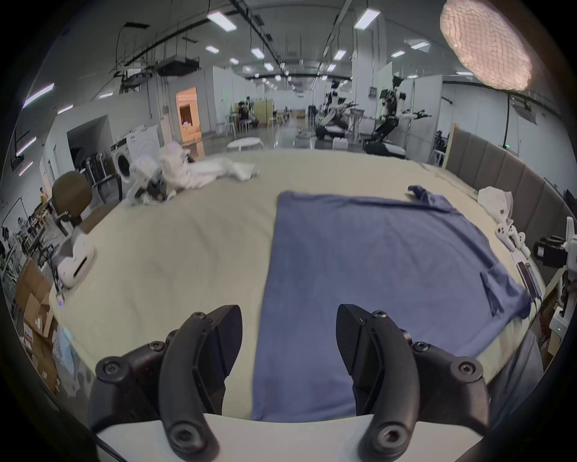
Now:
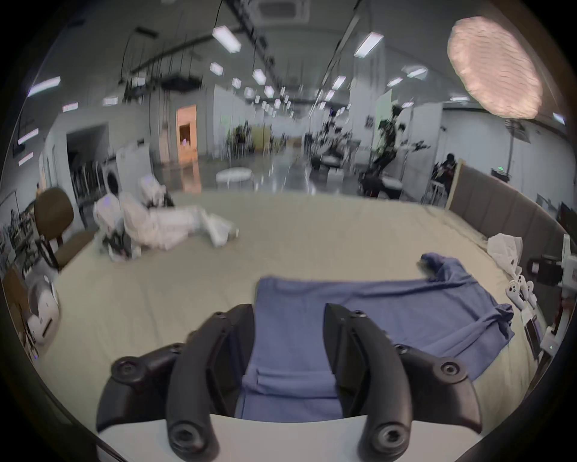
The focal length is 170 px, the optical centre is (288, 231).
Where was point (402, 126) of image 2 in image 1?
[403, 96]
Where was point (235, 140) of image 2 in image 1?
[238, 115]
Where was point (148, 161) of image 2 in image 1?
[157, 139]
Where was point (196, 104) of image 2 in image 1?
[196, 86]
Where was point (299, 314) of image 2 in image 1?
[321, 212]
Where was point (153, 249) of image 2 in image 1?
[187, 190]
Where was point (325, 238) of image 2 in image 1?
[335, 174]
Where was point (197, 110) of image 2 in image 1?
[197, 91]
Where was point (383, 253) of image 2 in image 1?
[384, 185]
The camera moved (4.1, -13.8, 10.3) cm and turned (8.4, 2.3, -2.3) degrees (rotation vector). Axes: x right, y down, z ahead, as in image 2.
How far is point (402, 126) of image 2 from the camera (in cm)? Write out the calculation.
In image 1: (403, 96)
Lens distortion: too large to triangulate
Depth by eye: about 171.2 cm
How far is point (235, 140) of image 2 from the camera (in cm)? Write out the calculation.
In image 1: (238, 115)
Lens distortion: too large to triangulate
Depth by eye: about 561.9 cm
